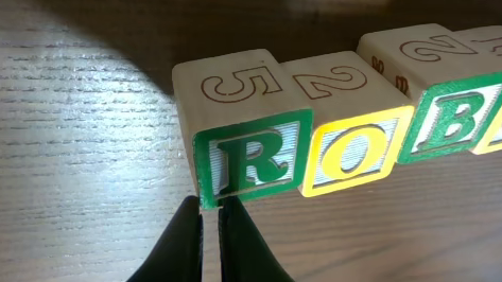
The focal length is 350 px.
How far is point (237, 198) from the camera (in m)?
0.089
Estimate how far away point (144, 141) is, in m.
0.115
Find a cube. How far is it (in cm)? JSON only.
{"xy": [244, 110], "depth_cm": 7.9}
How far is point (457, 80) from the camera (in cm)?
8.8
